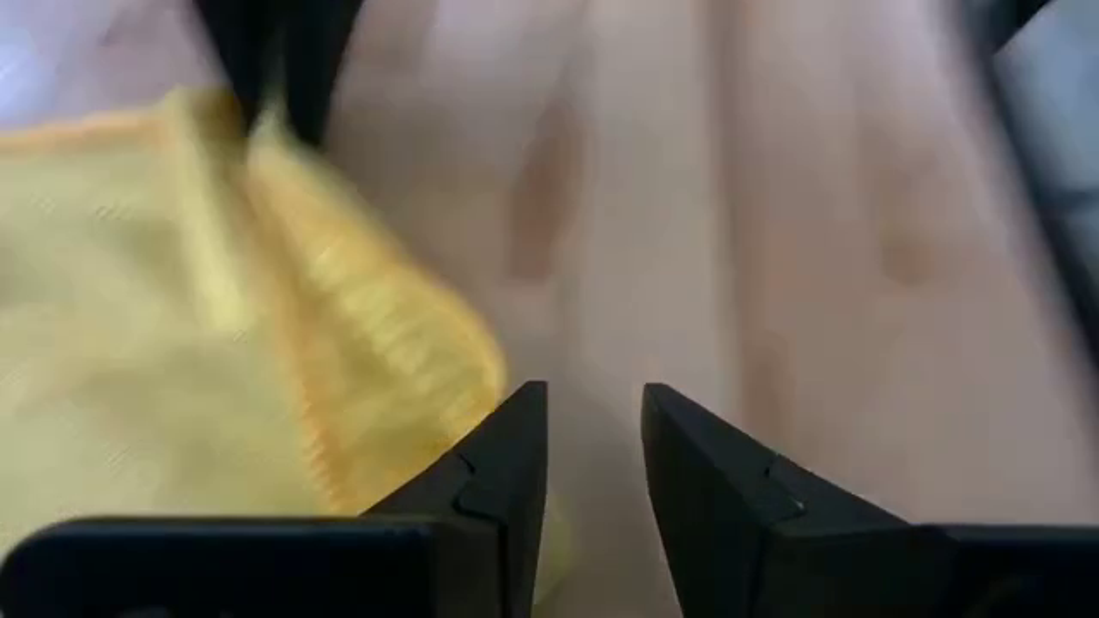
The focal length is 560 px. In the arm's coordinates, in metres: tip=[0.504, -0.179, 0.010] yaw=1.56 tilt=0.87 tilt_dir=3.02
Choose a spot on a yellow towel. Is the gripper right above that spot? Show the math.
Yellow towel: at (249, 369)
Where the gripper would land: (589, 436)
Offset right in the picture ≈ -0.077 m
Offset up in the picture ≈ 0.012 m
Picture right, in the arm's axes = (cos(yaw), sin(yaw)) = (cos(1.56), sin(1.56)) = (0.011, 1.000)
Picture up, in the arm's axes = (-sin(yaw), cos(yaw)) = (-1.000, 0.011)
Move = offset right * picture right + offset up * picture up = -0.077 * (0.011, 1.000) + 0.012 * (-1.000, 0.011) = (-0.013, -0.077) m
New position = tip + move = (0.504, -0.179) + (-0.013, -0.077) = (0.491, -0.256) m
Distance to move = sqrt((-0.013)^2 + (-0.077)^2) = 0.078 m
Lined up (within 0.02 m)? 0.078 >= 0.02, so no
